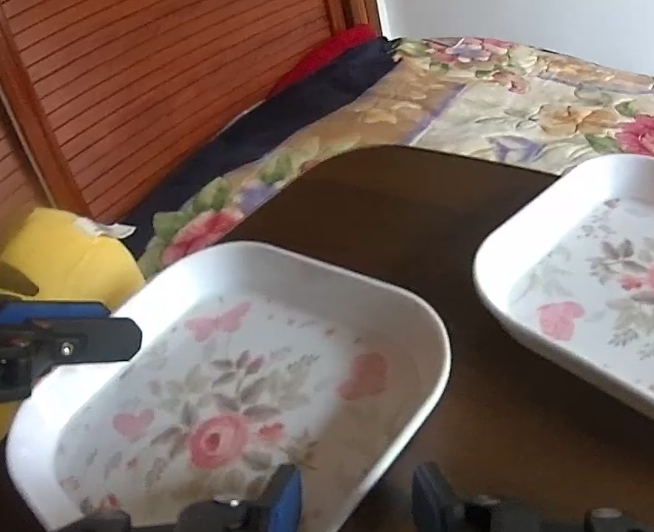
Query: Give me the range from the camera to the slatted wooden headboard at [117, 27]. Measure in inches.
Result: Estimated at 28 inches.
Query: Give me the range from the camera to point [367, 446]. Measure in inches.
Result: Estimated at 7 inches.
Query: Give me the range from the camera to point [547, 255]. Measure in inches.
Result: Estimated at 9 inches.
